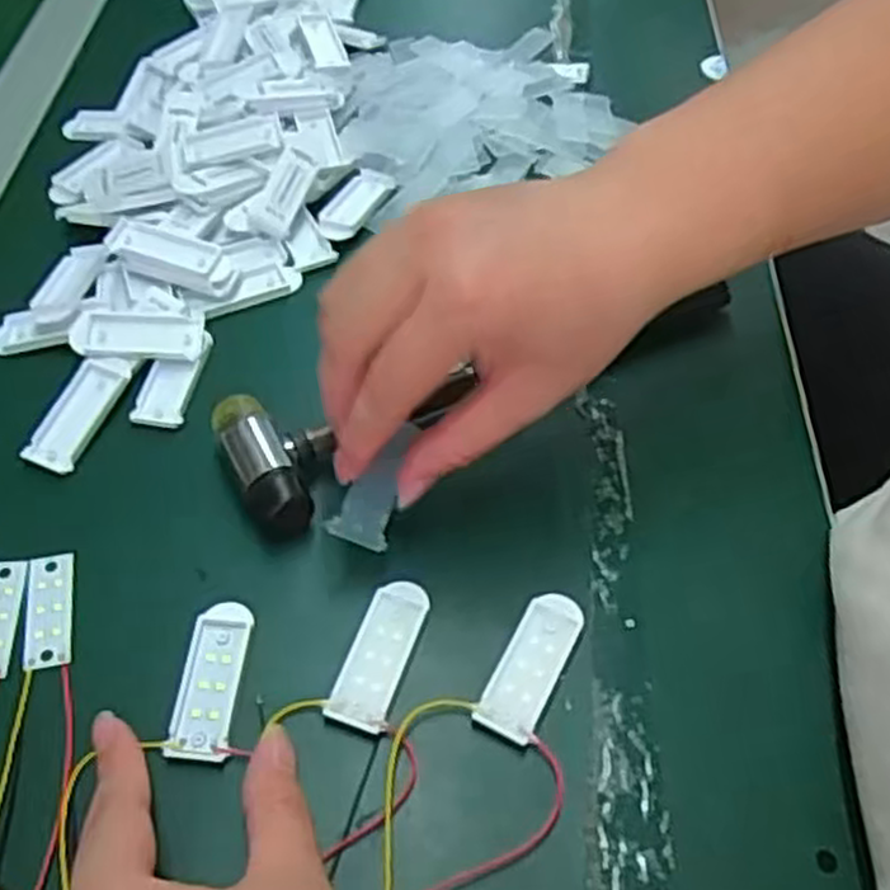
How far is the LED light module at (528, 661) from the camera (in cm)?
33.2
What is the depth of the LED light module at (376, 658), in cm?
33.5
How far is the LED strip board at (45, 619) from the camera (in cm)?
34.8
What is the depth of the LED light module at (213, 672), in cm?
33.0
